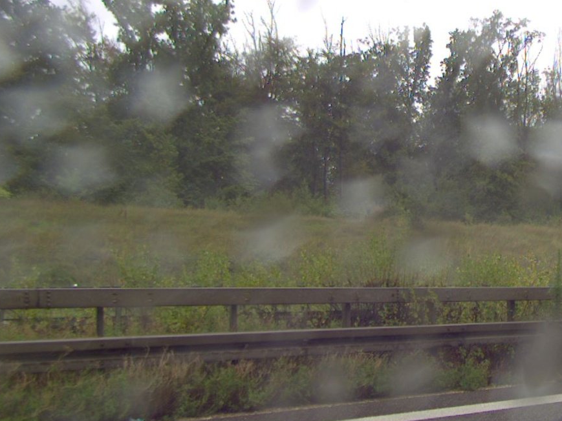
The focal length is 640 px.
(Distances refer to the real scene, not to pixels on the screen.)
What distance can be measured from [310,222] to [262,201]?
35.8 feet

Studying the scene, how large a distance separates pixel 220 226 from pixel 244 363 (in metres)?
30.2

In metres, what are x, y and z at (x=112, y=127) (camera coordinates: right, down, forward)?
(-11.83, -5.66, 49.23)

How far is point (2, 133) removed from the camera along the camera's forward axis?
152 feet

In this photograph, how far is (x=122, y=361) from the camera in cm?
633

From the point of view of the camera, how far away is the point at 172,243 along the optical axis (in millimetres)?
33825

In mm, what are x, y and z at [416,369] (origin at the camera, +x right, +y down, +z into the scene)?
(1593, 1801, 7284)

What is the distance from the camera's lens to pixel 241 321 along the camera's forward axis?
7.82 meters

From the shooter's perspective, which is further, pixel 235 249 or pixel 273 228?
pixel 273 228

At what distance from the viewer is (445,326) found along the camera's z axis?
772 centimetres

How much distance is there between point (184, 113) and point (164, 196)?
12894mm

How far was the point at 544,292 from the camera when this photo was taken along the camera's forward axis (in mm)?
8523

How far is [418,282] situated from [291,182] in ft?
185

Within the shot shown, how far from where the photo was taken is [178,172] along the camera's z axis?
48.0 m

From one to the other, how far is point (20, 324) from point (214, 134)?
142 feet

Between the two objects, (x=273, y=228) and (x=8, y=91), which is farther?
(x=8, y=91)

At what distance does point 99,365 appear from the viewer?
6527mm

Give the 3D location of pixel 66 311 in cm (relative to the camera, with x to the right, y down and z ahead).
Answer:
(-246, 116, 791)

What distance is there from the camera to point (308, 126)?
211ft

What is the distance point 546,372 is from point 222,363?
4.36 metres

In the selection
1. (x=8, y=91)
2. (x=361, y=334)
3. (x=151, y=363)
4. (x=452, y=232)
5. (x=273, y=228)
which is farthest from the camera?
(x=8, y=91)

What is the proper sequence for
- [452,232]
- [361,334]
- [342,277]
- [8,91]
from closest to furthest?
[361,334] → [342,277] → [452,232] → [8,91]

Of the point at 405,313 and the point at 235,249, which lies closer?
the point at 405,313
